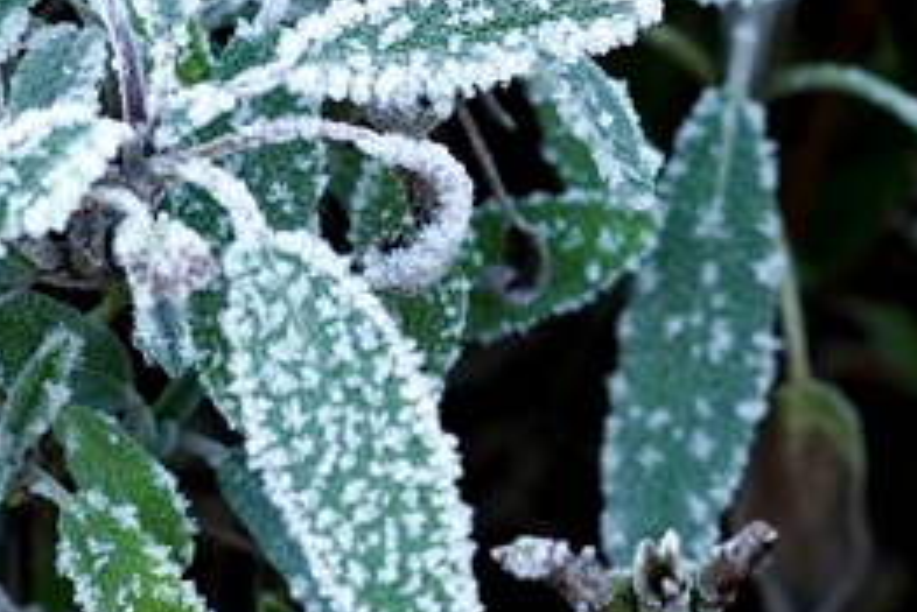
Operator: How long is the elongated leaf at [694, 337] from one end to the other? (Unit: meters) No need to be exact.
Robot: 0.05 m
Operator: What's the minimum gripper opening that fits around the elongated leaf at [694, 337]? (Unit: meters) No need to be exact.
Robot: 0.02 m
